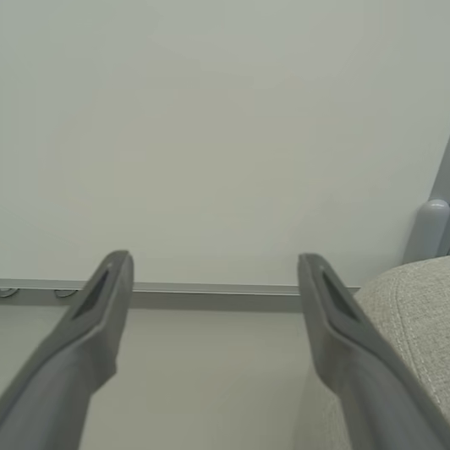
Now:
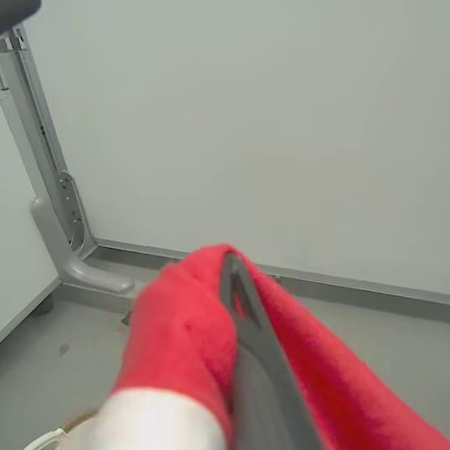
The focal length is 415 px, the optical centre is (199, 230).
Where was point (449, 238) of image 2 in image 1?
[226, 228]
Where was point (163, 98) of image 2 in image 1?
out of view
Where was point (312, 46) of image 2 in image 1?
[34, 17]
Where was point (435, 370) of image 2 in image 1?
[230, 365]
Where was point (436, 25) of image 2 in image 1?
out of view
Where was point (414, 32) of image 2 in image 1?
[145, 1]
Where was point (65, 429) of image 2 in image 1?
out of view
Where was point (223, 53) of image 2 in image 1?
out of view
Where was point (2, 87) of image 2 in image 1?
out of view
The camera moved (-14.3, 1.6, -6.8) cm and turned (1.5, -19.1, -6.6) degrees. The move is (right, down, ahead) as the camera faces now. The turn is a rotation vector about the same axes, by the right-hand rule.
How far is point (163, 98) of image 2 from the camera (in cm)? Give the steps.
Same point in image 1: out of view, so can't triangulate
Estimated depth ≈ 66.0 cm
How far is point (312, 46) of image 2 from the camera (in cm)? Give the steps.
Same point in image 1: (34, 17)
Lens distortion: small
Without the rotation = (34, 17) rotated by (-1.5, 19.1, 6.6) degrees = (204, 34)
Parallax in x = 204 − 312 = -108 px
Pixels from centre = 204 − 199 = 5 px
Depth = (focal length × move right − pixels from centre × move ahead) / parallax = (415 × (-14.3) − 5 × (-6.8)) / (-108) = (-5934.5 − (-34)) / (-108) = -5900.5 / (-108) = 54.6 cm
